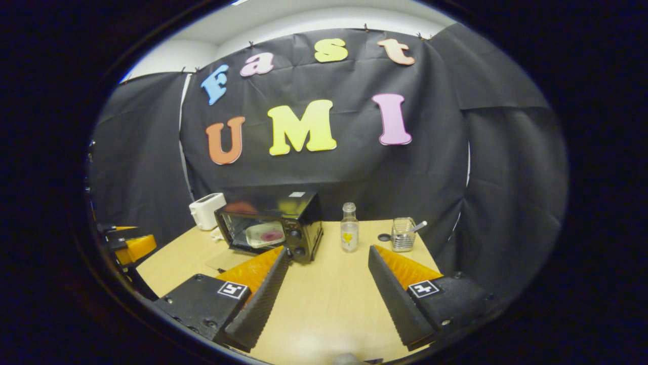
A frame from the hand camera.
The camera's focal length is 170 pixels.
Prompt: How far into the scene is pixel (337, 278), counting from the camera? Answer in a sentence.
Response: Its depth is about 38.5 cm.

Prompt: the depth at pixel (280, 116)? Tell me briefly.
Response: 74.9 cm.

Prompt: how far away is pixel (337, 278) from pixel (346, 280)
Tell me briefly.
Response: roughly 2.4 cm

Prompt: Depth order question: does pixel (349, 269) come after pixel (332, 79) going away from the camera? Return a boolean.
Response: False

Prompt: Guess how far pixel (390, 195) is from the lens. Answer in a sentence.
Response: I'd say 73.1 cm.

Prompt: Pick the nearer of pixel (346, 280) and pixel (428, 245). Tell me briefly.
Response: Going with pixel (346, 280).

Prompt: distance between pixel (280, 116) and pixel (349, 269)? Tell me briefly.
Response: Around 82.5 cm.

